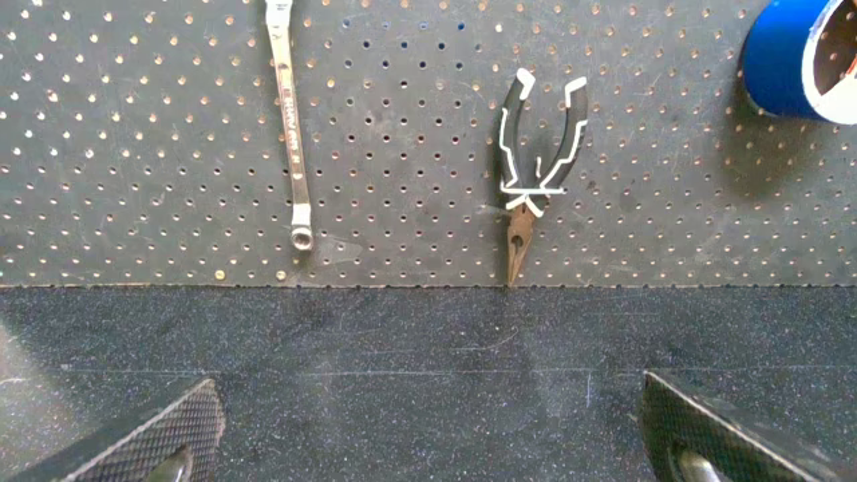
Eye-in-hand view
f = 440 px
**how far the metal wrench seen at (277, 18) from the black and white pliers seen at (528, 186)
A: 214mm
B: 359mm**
A: 214mm

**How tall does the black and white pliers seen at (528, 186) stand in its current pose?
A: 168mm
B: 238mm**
A: 168mm

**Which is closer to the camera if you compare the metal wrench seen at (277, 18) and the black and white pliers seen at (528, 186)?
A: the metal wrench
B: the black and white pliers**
A: the metal wrench

